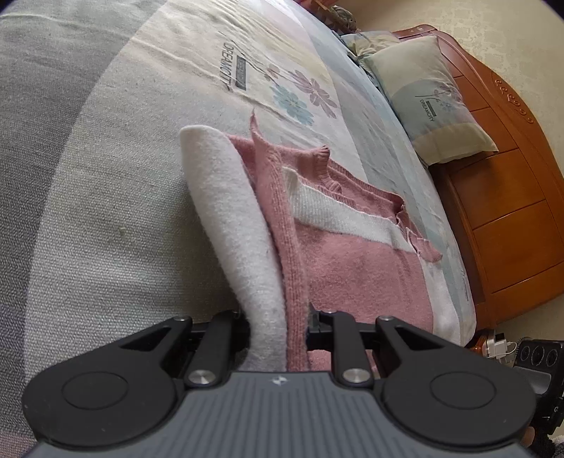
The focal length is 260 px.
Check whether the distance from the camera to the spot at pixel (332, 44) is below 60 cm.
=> no
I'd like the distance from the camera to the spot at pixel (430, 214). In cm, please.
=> approximately 61.6 cm
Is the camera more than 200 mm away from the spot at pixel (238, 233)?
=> no
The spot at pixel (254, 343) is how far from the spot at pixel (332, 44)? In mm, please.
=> approximately 1046 mm
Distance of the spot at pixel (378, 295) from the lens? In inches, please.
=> approximately 8.7 in
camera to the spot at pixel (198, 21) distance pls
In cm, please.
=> approximately 22.7 cm
